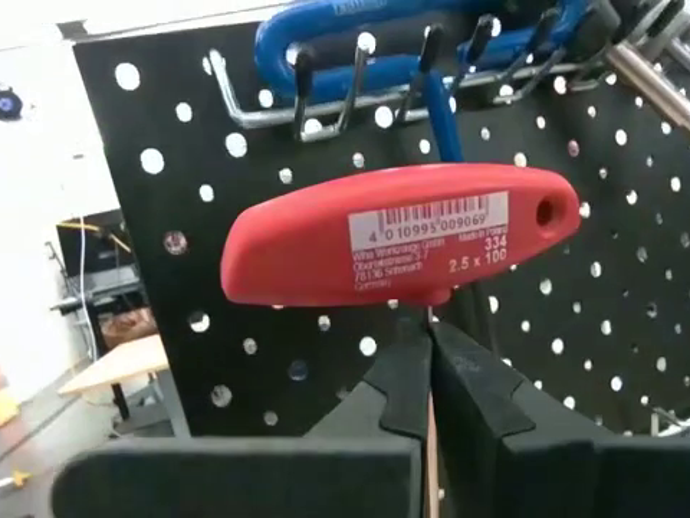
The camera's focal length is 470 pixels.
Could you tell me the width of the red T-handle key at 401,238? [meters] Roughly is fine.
0.03 metres.
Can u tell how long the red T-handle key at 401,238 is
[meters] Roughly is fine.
0.07 metres.
